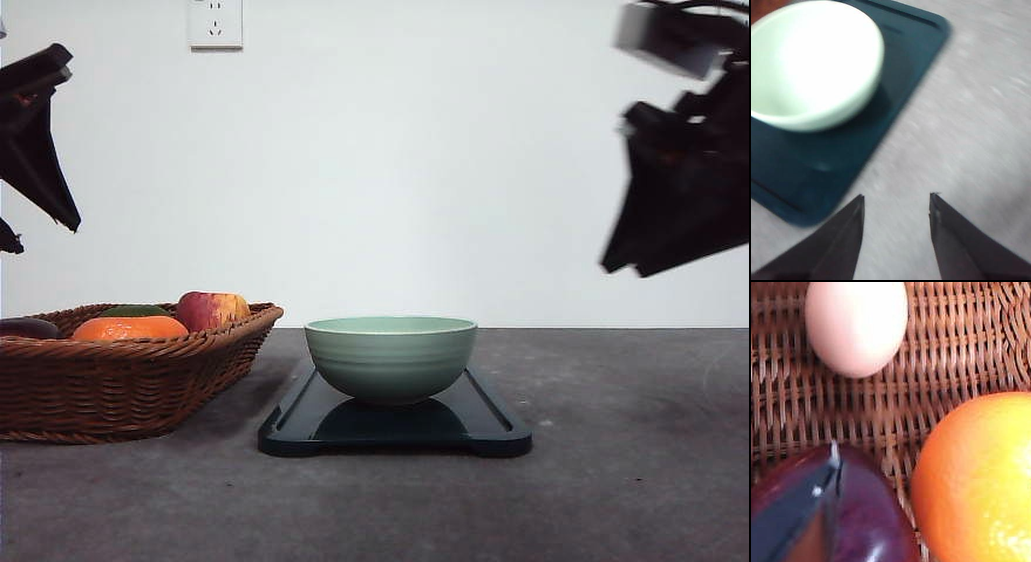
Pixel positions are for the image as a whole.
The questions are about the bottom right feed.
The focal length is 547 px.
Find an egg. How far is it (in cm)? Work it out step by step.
Position in the image: (856, 311)
Opposite edges: (804, 311), (907, 311)
Apparent size = 907 - 804 = 103 px
Real size ≈ 4.3 cm
Depth = focal length · real size / apparent size = 547 · 4.3 / 103 = 22.8 cm
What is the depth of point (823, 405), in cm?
24.4
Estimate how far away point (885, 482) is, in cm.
18.6
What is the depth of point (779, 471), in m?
0.185
